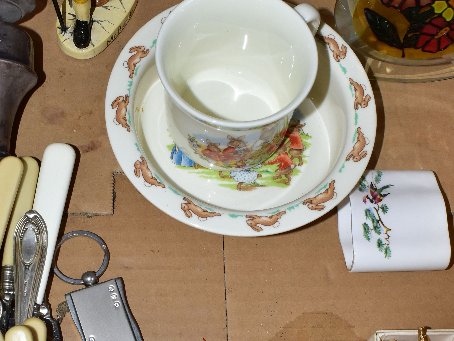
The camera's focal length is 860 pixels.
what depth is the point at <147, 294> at 0.554 metres
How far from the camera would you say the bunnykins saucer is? 0.534 metres
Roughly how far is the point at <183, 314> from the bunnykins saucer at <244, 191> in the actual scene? 0.088 metres
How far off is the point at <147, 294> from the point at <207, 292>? 0.039 metres
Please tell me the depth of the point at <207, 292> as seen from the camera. 0.557 metres
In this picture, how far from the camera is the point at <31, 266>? 0.518 metres
